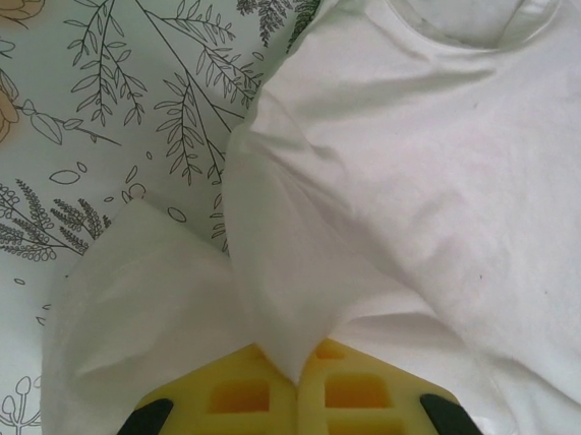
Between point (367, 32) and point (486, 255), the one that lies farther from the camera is point (486, 255).
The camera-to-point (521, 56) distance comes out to 21.5 centimeters.
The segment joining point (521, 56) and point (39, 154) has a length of 23.7 centimeters.
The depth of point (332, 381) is 7.2 centimeters.
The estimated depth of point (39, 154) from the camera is 12.9 centimeters.
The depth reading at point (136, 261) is 13.9 centimeters.
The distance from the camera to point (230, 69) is 15.4 centimeters.
